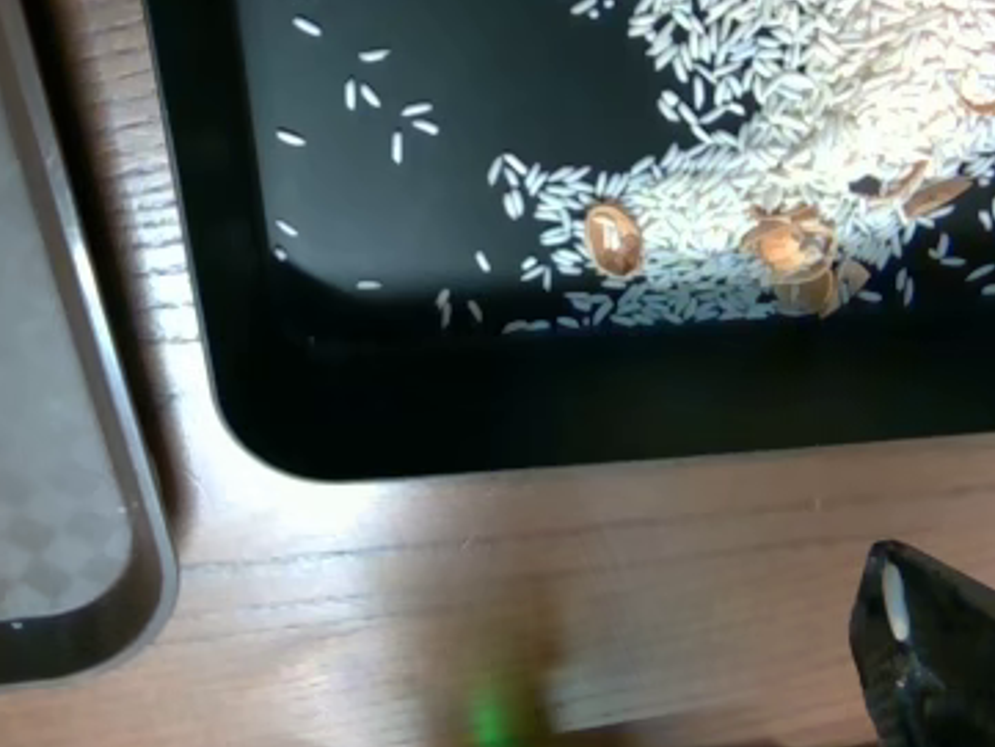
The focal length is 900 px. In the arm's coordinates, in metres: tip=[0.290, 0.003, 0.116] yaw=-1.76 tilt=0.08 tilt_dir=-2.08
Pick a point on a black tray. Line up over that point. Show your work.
Black tray: at (362, 398)
Going straight down, the gripper lands at: (358, 210)
Gap right in the image: about 0.000 m
Gap up in the image: about -0.043 m
Image right, in the arm's axes = (cos(yaw), sin(yaw)) = (cos(-1.76), sin(-1.76)) = (-0.188, -0.982)
Image up, in the arm's axes = (-sin(yaw), cos(yaw)) = (0.982, -0.188)
Move = gap right * image right + gap up * image up = 0.000 * (-0.188, -0.982) + (-0.043) * (0.982, -0.188) = (-0.042, 0.008) m
Target = tip + move = (0.290, 0.003) + (-0.042, 0.008) = (0.248, 0.011) m
Distance to move = sqrt((-0.042)^2 + 0.008^2) = 0.043 m
Lined up already (within 0.02 m)? 0.043 >= 0.02, so no
